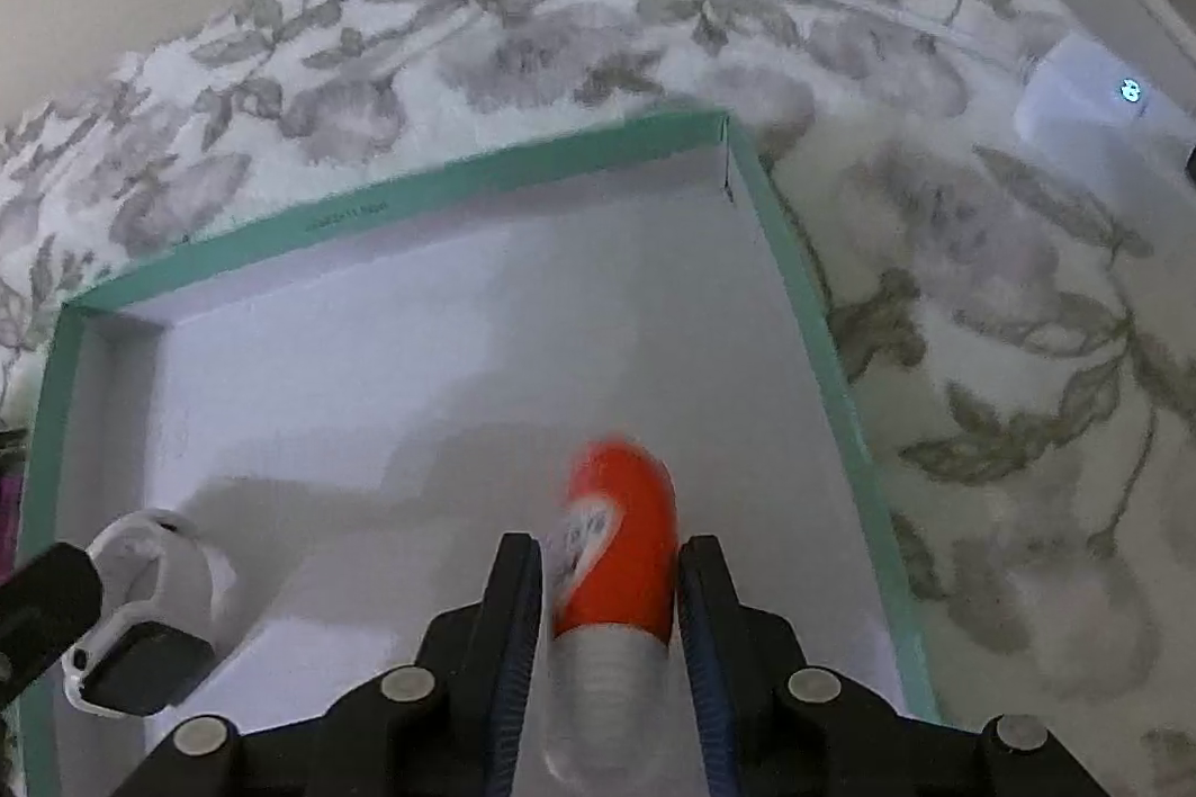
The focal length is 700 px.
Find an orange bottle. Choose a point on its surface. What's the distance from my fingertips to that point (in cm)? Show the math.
Where the fingertips would meet: at (605, 563), depth ~ 12.9 cm
Orange bottle: at (610, 562), depth ~ 10.9 cm
Ahead = object depth - fingertip depth = 10.9 - 12.9 = -2.0 cm
Right of the fingertips ~ 0.1 cm
Down from the fingertips ~ -0.6 cm
Total distance = sqrt(ahead**2 + right**2 + down**2) = sqrt((-2.0)**2 + 0.1**2 + (-0.6)**2) = 2.1 cm
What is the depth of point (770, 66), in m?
0.230
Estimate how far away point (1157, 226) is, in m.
0.175
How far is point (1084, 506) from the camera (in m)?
0.152
